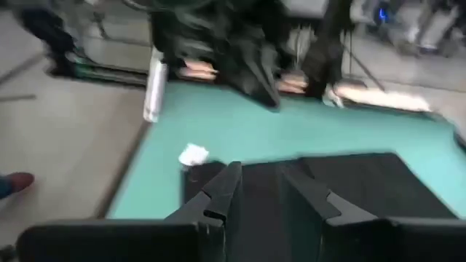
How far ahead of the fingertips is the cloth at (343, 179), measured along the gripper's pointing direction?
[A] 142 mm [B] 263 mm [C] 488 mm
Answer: B
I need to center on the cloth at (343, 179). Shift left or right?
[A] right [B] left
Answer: A
